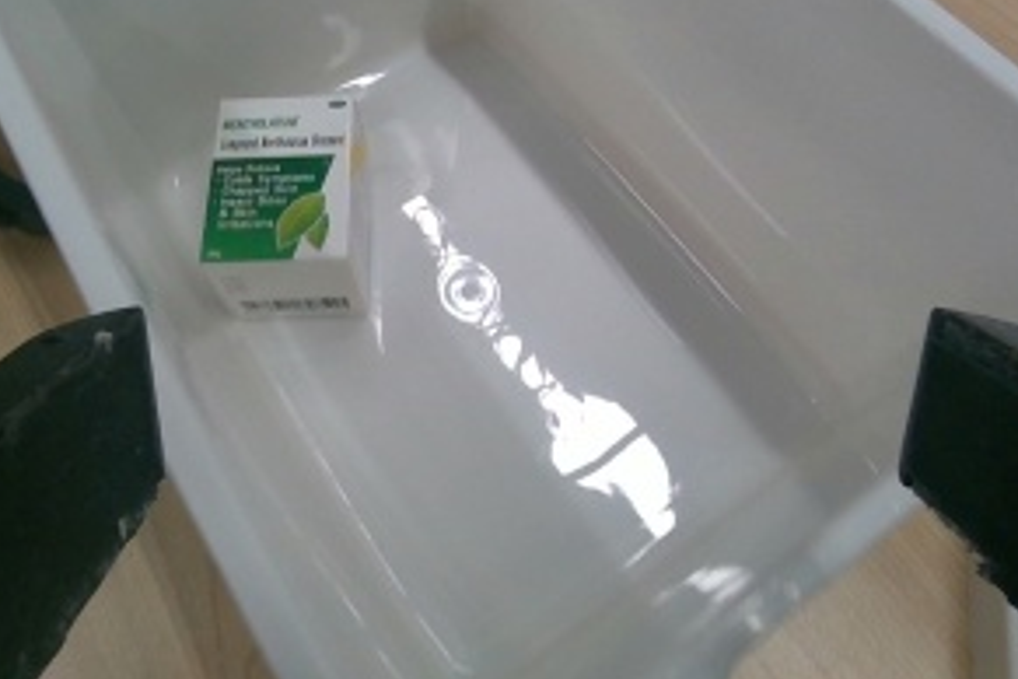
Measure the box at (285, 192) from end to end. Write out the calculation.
Actual size ≈ 7.2 cm
Opposite edges: (285, 99), (285, 313)
Apparent size = 313 - 99 = 214 px
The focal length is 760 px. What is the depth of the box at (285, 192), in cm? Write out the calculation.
Distance from the camera = focal length * actual size / apparent size = 760 * 7.2 / 214 = 25.6 cm
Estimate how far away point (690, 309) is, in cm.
27.1
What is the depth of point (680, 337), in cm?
26.7
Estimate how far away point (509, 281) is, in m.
0.278
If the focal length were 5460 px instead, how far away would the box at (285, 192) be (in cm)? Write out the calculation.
Distance from the camera = focal length * actual size / apparent size = 5460 * 7.2 / 214 = 183.7 cm
